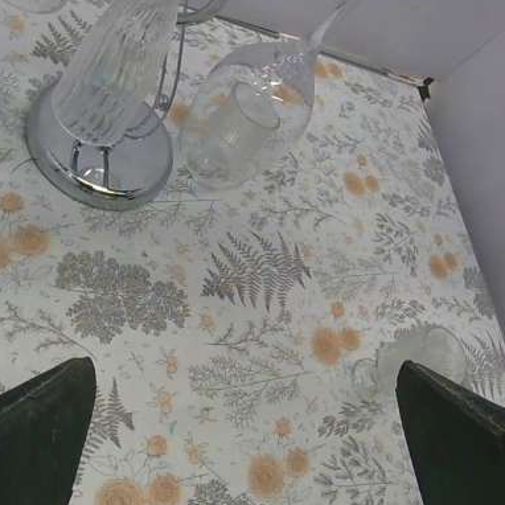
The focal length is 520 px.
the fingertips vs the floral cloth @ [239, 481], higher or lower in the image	higher
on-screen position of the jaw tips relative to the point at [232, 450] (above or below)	above
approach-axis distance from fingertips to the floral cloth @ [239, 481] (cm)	10.7
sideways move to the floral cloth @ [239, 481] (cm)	left by 1.0
